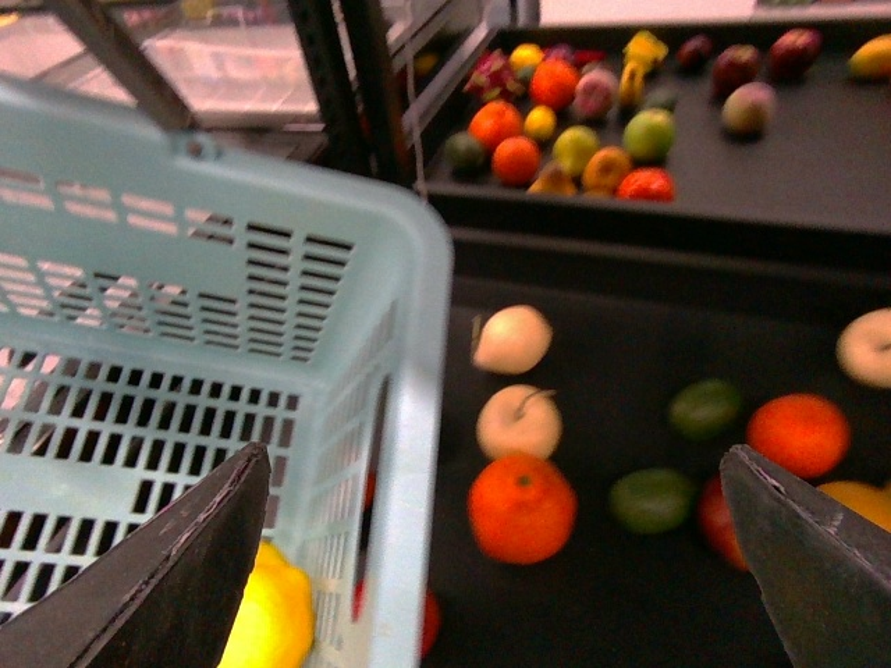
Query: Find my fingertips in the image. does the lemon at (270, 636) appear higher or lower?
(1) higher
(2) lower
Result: 2
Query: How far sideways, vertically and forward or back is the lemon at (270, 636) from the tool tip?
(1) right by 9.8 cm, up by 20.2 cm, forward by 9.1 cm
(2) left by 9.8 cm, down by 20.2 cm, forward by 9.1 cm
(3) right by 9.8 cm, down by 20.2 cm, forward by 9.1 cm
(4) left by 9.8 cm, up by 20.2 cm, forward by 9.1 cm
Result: 2
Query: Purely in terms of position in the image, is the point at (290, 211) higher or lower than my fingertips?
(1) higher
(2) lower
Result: 1
